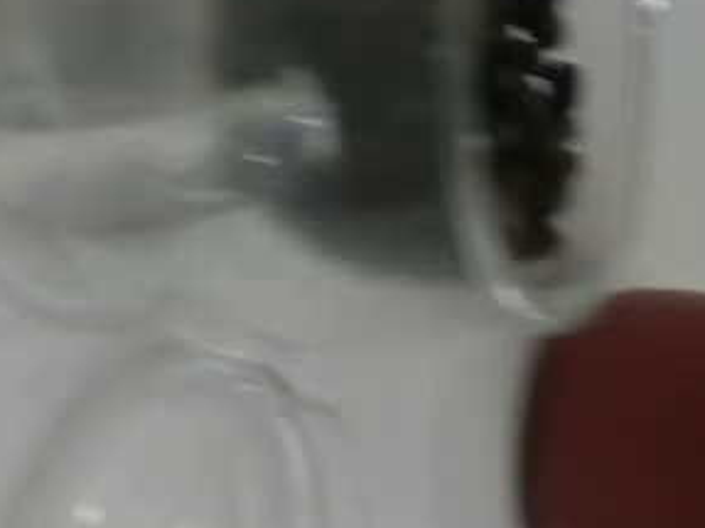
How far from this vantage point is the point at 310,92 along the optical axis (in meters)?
0.20

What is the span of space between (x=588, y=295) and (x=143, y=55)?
3.14 inches

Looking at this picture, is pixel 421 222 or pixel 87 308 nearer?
pixel 421 222

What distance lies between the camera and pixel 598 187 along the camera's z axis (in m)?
0.25

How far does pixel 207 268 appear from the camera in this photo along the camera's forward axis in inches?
11.17

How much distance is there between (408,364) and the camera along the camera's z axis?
0.36 metres

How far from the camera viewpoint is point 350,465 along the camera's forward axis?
1.115ft

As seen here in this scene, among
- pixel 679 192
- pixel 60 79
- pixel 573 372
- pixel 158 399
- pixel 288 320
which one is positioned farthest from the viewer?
pixel 679 192

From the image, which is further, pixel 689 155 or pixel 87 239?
pixel 689 155

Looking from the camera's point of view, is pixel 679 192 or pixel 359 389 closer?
pixel 359 389

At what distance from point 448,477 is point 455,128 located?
21.3cm

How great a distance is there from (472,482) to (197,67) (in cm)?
20.9

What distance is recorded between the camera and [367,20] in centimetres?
19.3

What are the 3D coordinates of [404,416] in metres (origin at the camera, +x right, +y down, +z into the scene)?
(0.012, 0.036, 0.363)

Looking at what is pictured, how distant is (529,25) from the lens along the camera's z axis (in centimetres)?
22.3

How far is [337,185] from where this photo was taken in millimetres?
204

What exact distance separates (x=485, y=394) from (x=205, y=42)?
0.677 feet

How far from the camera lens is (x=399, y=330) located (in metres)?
0.36

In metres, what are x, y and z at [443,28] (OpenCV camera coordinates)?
(0.011, -0.030, 0.187)

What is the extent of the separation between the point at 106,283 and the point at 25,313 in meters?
0.02

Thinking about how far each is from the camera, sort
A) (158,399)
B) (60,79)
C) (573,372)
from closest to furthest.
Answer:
(60,79)
(158,399)
(573,372)

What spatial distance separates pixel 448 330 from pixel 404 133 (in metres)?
0.19

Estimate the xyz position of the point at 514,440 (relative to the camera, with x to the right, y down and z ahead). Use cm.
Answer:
(4.6, 5.0, 42.5)
